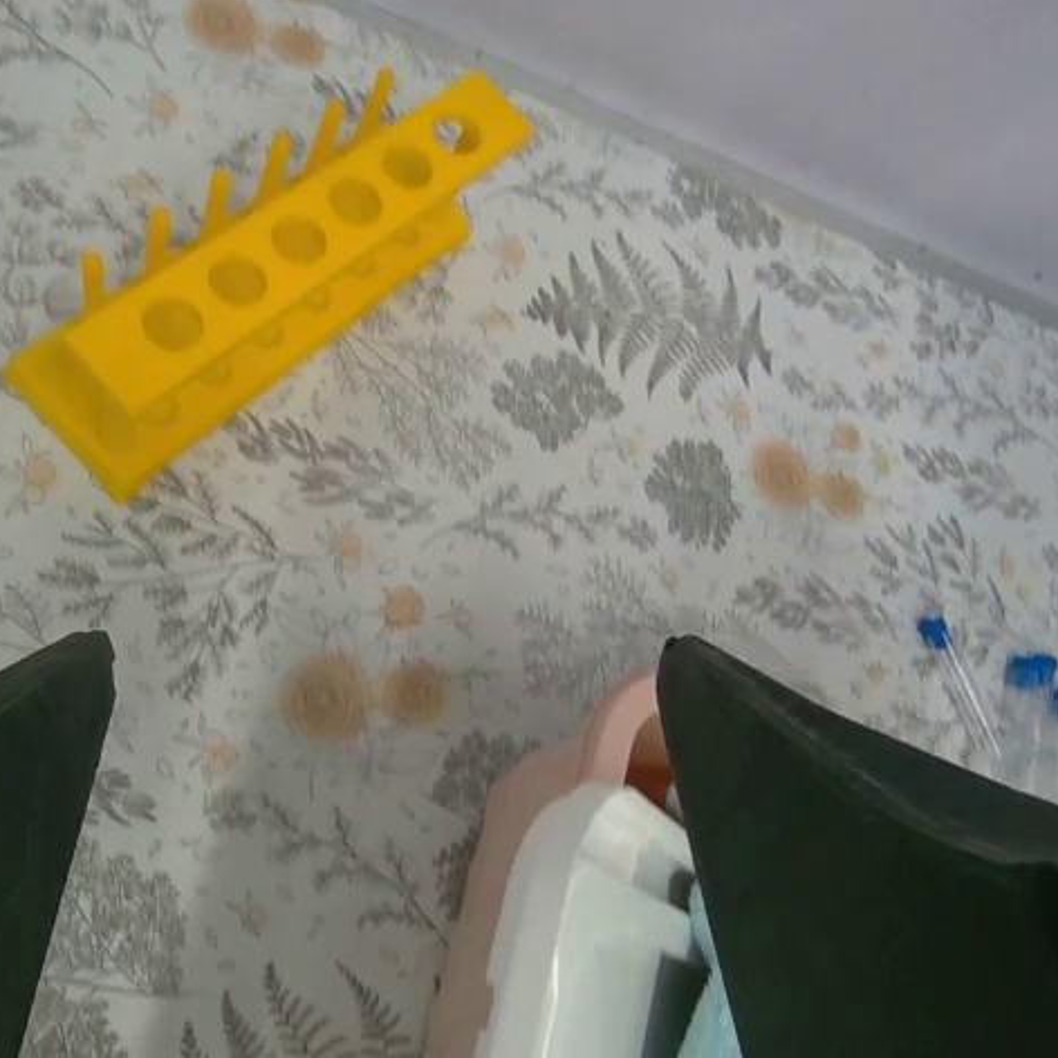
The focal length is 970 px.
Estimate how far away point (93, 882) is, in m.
0.38
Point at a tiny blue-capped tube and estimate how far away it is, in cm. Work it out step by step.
Pixel: (933, 630)
Edges: (928, 617), (996, 758)
Size in pixels = √((996 - 928)² + (758 - 617)²) = 157 px
True size ≈ 8.6 cm
Depth = focal length · true size / size in pixels = 970 · 8.6 / 157 = 53.1 cm
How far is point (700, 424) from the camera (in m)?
0.53
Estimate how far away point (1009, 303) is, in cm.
63.7
